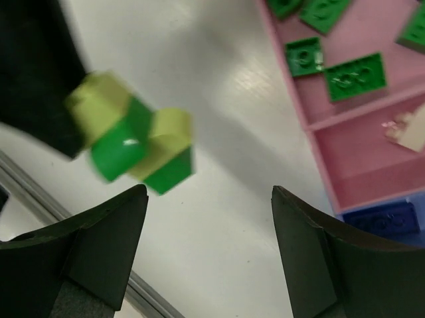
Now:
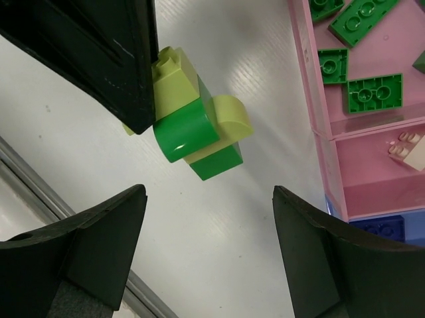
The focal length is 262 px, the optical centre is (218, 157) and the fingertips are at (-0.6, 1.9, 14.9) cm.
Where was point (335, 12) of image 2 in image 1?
[301, 3]
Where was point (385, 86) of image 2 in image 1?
[366, 67]
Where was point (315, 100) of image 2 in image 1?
[291, 94]
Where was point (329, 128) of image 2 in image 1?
[302, 119]
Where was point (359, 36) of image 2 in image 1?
[331, 22]
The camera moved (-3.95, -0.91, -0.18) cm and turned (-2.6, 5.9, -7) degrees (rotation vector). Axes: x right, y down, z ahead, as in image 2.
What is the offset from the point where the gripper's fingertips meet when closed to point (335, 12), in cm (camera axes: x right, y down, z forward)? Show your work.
In image 1: (301, 3)
Lens distortion: small
Corrected for the turn = (301, 3) rotated by (2.6, -5.9, 7) degrees = (293, 1)
Disparity in x = 293 - 335 = -42 px
Pixels from centre = 293 - 218 = 75 px
Depth = (focal length × move right - pixels from centre × move ahead) / disparity = (262 × (-3.95) - 75 × (-0.18)) / (-42) = (-1034.9 - (-13.5)) / (-42) = -1021.4 / (-42) = 24.3 cm
Right of the camera ≈ 11.0 cm
Down from the camera ≈ -13.6 cm
Offset = (right, down, depth) - fingertips = (11.0, -13.6, 24.3) - (-0.6, 1.9, 14.9) = (11.6, -15.5, 9.4) cm
Would closing now pinch that exact spot? no
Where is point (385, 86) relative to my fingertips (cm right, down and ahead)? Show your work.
In image 1: (366, 67)
Lens distortion: small
Corrected for the turn = (366, 67) rotated by (2.6, -5.9, 7) degrees = (344, 75)
Disparity in x = 344 - 385 = -41 px
Pixels from centre = 344 - 218 = 126 px
Depth = (focal length × move right - pixels from centre × move ahead) / disparity = (262 × (-3.95) - 126 × (-0.18)) / (-41) = (-1034.9 - (-22.68)) / (-41) = -1012.22 / (-41) = 24.7 cm
Right of the camera ≈ 16.0 cm
Down from the camera ≈ -6.8 cm
Offset = (right, down, depth) - fingertips = (16.0, -6.8, 24.7) - (-0.6, 1.9, 14.9) = (16.6, -8.7, 9.8) cm
Would closing now pinch that exact spot? no
